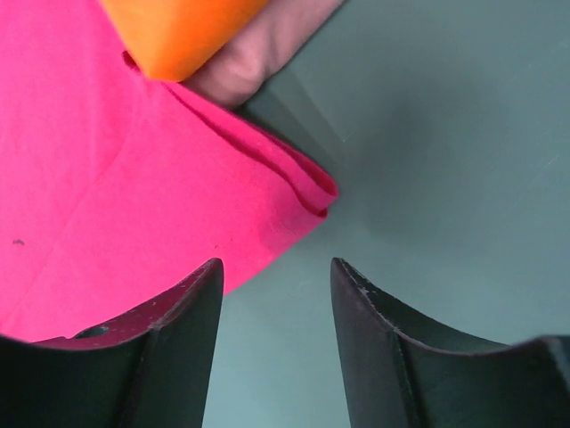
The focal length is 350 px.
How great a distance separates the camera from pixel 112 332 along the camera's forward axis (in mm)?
73

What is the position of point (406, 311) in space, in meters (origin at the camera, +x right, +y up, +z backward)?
(0.032, -0.025, -0.090)

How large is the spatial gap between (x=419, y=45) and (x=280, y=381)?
0.19 m

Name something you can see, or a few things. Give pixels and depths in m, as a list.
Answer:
- salmon pink cloth [259, 45]: 0.142 m

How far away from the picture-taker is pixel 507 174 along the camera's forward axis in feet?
0.43

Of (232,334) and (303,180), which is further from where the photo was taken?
(232,334)

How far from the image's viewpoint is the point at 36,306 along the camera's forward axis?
33.2 centimetres

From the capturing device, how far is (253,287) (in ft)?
0.65

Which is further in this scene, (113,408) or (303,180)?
(303,180)

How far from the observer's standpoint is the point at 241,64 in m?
0.15

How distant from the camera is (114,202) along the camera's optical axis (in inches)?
9.32

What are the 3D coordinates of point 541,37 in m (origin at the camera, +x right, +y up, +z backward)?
(0.086, 0.060, -0.116)

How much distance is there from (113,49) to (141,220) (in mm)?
105

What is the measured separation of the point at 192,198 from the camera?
7.92 inches

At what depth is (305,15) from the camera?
0.14 metres

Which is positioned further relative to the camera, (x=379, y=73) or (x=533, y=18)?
(x=379, y=73)

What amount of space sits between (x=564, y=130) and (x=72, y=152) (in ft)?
0.92

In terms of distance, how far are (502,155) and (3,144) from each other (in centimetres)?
36.0
